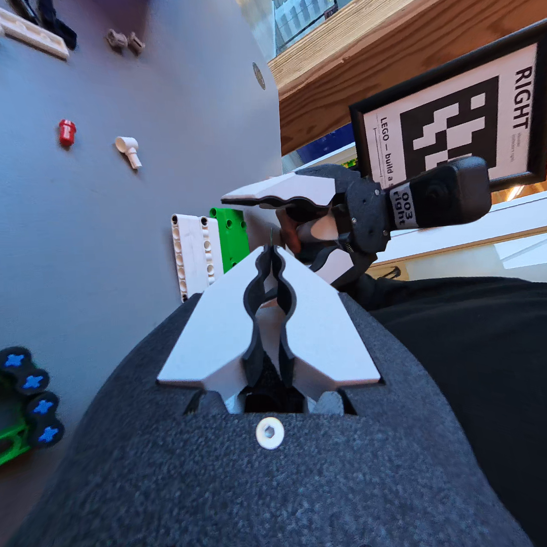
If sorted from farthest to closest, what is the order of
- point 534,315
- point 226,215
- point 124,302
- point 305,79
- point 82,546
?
point 305,79 → point 534,315 → point 226,215 → point 124,302 → point 82,546

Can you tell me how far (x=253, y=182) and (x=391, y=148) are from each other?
15.68 inches

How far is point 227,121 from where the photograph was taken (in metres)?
0.238

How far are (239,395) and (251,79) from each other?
38.7cm

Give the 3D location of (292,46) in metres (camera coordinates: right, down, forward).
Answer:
(0.049, -0.602, 0.607)

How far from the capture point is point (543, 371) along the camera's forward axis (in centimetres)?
23.7

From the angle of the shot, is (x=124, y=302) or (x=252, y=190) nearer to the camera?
(x=124, y=302)

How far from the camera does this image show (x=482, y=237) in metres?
1.374

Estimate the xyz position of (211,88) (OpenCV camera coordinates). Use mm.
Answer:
(-60, -180, 223)

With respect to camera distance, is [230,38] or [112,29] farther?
[230,38]

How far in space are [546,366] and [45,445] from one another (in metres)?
0.392

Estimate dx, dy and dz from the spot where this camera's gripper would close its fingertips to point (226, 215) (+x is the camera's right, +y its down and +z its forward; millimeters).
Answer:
(-35, -29, 17)

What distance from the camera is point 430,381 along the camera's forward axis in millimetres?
64

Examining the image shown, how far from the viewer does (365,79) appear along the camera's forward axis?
1.789ft

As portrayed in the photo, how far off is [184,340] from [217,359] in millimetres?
15

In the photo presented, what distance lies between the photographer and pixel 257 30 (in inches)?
102.41

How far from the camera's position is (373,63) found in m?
0.516

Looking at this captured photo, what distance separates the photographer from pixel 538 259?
153.1cm

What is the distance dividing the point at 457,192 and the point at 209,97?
224mm

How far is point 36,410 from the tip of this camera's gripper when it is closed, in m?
0.123

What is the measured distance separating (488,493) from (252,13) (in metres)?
3.913

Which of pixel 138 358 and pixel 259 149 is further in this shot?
pixel 259 149

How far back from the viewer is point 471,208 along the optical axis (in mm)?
151

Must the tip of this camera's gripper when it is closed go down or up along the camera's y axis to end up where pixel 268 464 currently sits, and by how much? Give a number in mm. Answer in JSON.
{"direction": "down", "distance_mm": 52}

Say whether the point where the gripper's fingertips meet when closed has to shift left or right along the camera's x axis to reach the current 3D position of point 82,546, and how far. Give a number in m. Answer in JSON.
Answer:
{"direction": "left", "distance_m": 0.030}

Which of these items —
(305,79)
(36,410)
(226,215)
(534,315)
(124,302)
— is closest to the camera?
(36,410)

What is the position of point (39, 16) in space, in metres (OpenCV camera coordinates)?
(-0.107, -0.118, 0.105)
